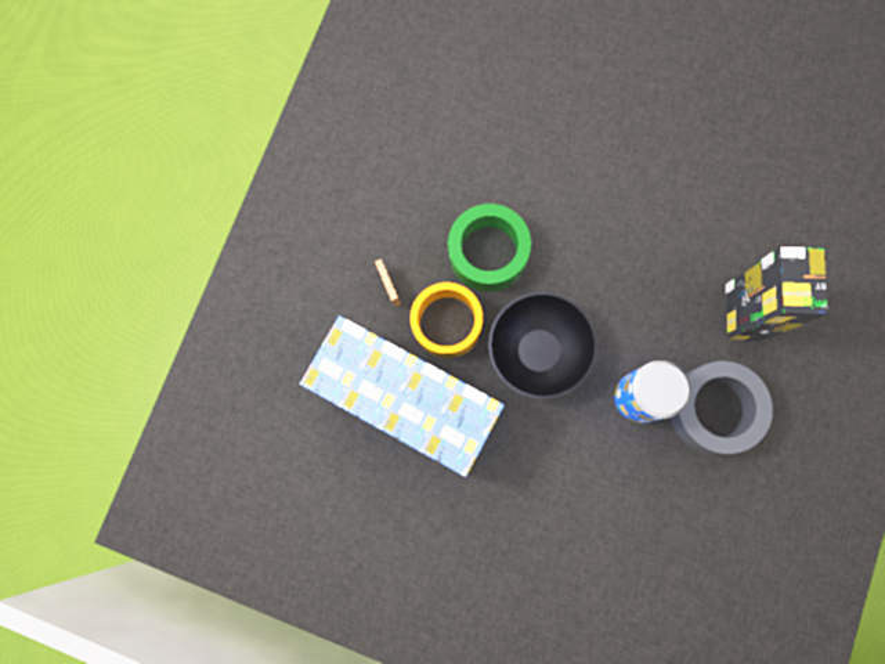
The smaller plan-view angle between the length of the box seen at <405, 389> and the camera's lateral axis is 29 degrees.
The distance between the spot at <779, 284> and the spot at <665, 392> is 0.171 m.
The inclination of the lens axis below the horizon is 80 degrees.
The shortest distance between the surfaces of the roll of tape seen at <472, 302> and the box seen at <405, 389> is 0.024 m.
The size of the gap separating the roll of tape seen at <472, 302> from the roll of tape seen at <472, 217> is 0.014 m.
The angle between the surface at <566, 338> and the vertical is 54 degrees.
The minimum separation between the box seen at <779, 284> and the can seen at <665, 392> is 0.109 m.
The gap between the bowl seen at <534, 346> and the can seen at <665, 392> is 0.043 m.
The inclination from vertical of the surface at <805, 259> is 90 degrees.
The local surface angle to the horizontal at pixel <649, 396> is 1 degree.
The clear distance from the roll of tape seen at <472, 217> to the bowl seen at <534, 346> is 0.029 m.
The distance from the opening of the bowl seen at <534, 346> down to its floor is 0.050 m.
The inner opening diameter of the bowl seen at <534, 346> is 0.131 m.
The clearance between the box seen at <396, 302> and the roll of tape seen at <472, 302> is 0.024 m.
